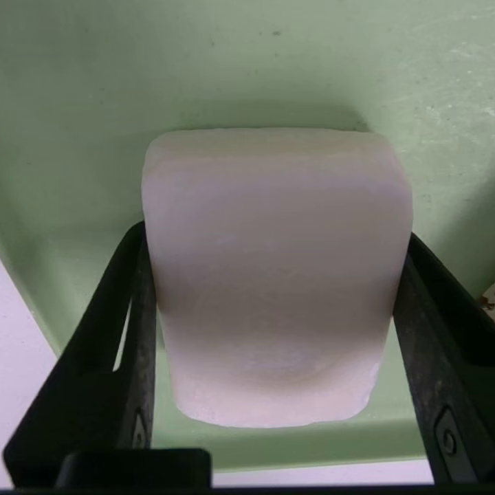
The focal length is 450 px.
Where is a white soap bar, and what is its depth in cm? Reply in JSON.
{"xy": [278, 203], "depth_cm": 10.1}
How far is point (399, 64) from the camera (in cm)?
10.2
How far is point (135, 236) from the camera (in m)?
0.12
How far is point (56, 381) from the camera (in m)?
0.08
